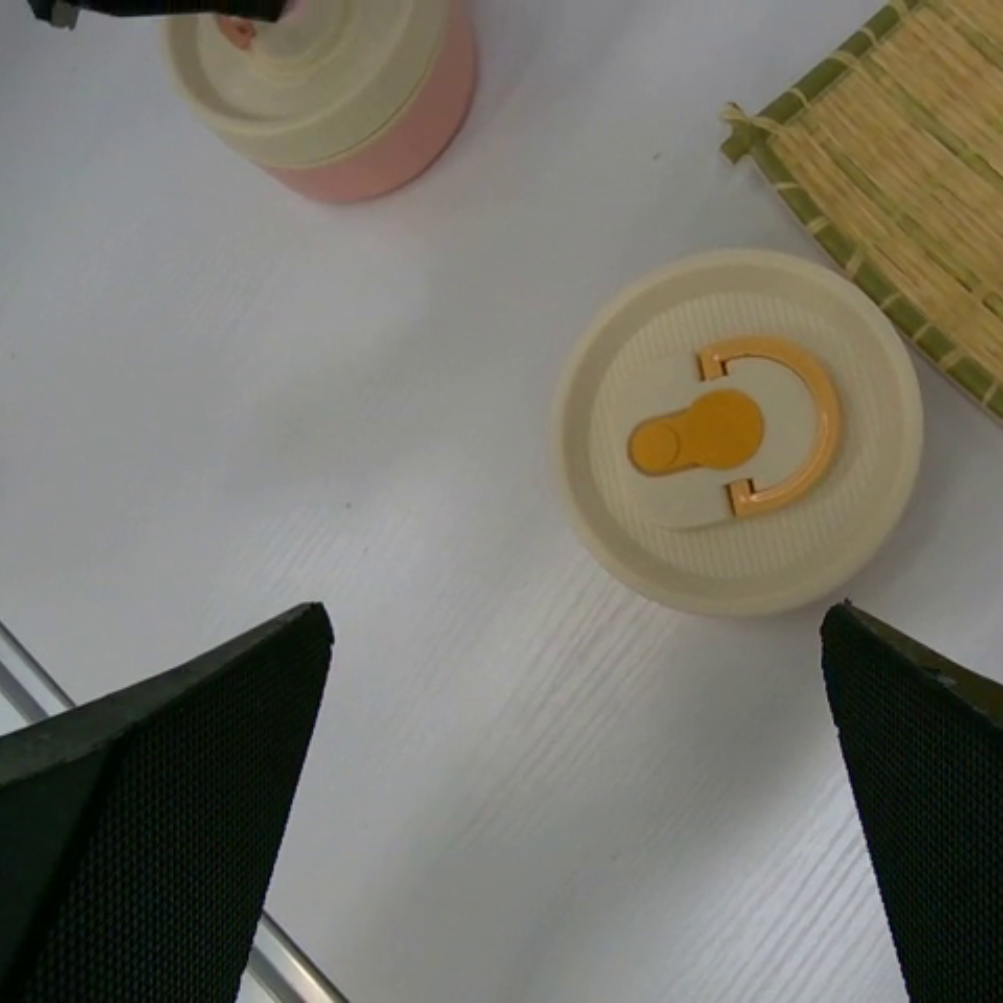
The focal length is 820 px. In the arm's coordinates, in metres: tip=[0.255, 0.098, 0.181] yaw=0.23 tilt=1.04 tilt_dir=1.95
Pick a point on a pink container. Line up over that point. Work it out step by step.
Pink container: pixel (343, 99)
Going straight down, the gripper lands at: (680, 626)
Error right in the image ≈ -0.128 m
Error up in the image ≈ 0.208 m
Image right, in the arm's axes = (cos(yaw), sin(yaw)) = (cos(0.23), sin(0.23)) = (0.974, 0.228)
Image up, in the arm's axes = (-sin(yaw), cos(yaw)) = (-0.228, 0.974)
Move = error right · image right + error up · image up = -0.128 · (0.974, 0.228) + 0.208 · (-0.228, 0.974) = (-0.172, 0.173) m
Goal = tip + move = (0.255, 0.098) + (-0.172, 0.173) = (0.083, 0.271) m
Length of the move = √((-0.172)² + 0.173²) = 0.244 m
Lined up already (within 0.02 m)? 0.244 ≥ 0.02, so no
